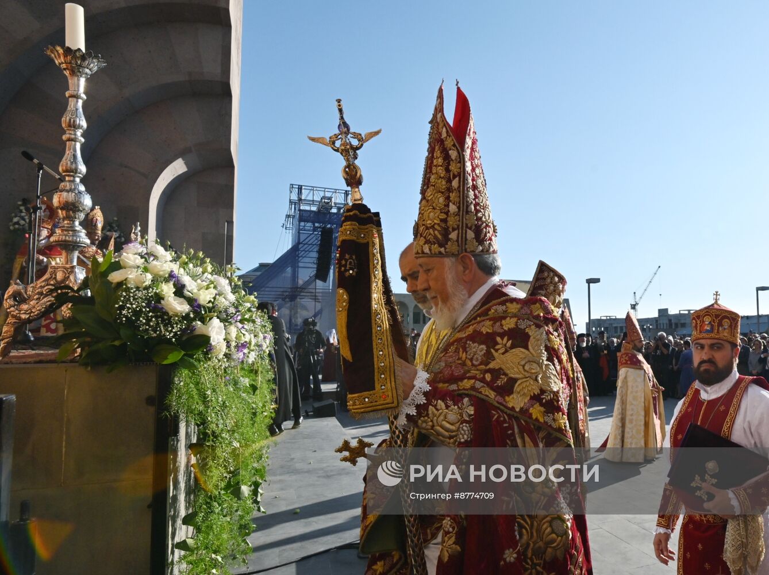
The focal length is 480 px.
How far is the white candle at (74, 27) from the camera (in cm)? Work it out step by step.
Edges: (74, 3), (75, 49)
Actual span parallel to the image plane: about 28.2 cm
Span in the image = sqrt((75 - 74)^2 + (49 - 3)^2) = 46 px
Depth = focal length * actual span / span in the image = 480 * 28.2 / 46 = 294.3 cm
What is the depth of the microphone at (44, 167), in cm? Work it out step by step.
Edges: (21, 151), (61, 181)
Actual span parallel to the image plane: about 46.3 cm
Span in the image = sqrt((61 - 21)^2 + (181 - 151)^2) = 50 px
Depth = focal length * actual span / span in the image = 480 * 46.3 / 50 = 444.5 cm
